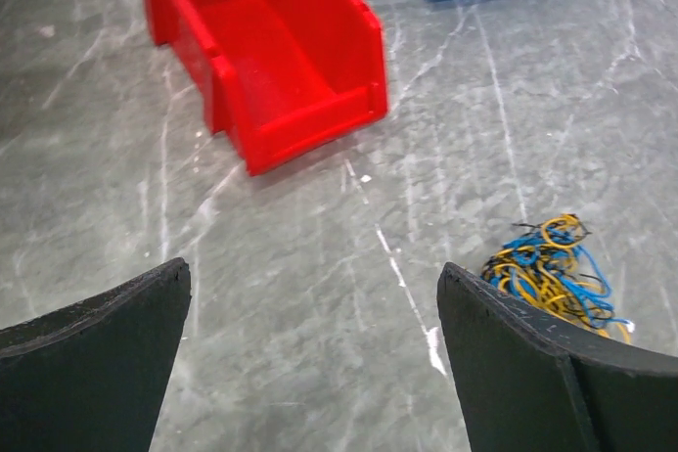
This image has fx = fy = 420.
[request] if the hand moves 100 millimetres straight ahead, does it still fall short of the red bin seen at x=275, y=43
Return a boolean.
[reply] True
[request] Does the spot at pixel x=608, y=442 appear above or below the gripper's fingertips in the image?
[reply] Below
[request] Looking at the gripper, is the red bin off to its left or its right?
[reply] left
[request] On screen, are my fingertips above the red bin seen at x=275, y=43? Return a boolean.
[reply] False
